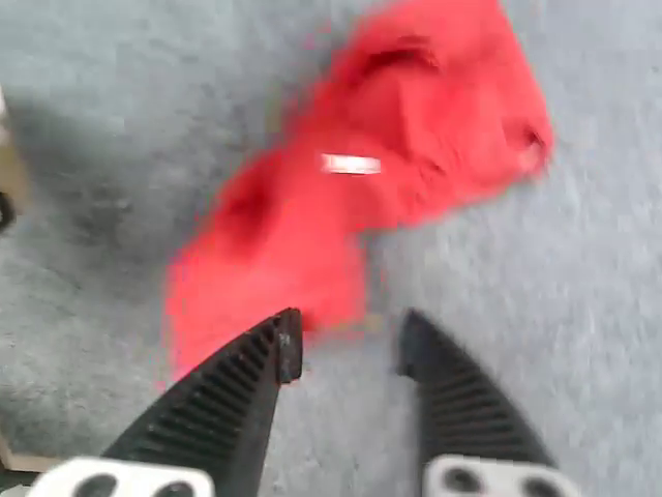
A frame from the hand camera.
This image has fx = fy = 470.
[request] How far does the camera sit from the spot at 176,39? Report lengths in cm. Round it.
[reply] 28
[request] Could you estimate how far the spot at 293,63 is from the camera? Report lengths in cm. Round it.
[reply] 30
[request] which one is more distant the spot at 531,227 or the spot at 33,100
[reply] spot at 531,227
